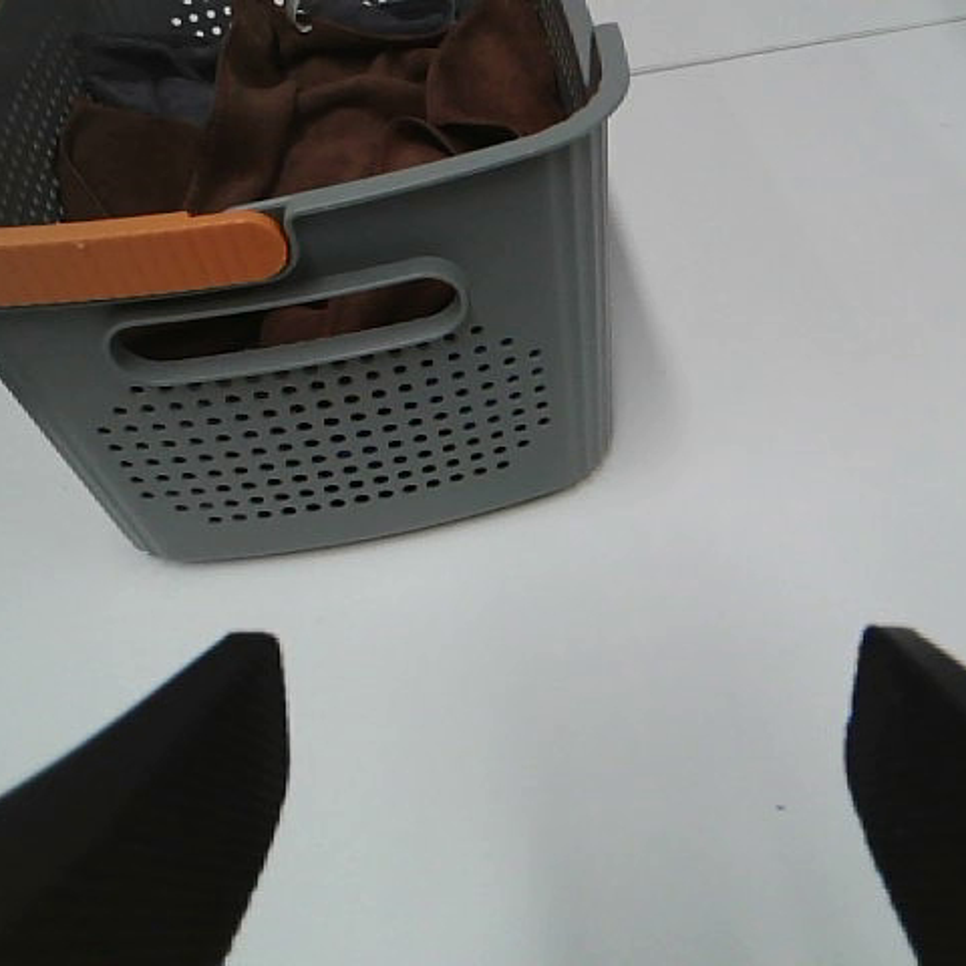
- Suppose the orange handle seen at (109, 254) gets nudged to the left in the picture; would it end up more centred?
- no
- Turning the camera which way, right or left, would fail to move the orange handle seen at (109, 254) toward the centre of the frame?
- right
